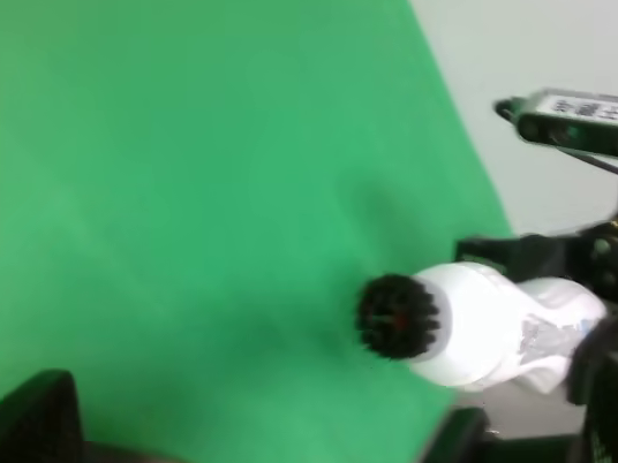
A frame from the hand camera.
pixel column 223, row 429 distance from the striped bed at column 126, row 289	Can't see any striped bed
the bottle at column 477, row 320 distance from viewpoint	22.7 centimeters
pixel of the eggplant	No eggplant in this image
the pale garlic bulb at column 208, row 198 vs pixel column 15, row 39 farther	Not in this picture
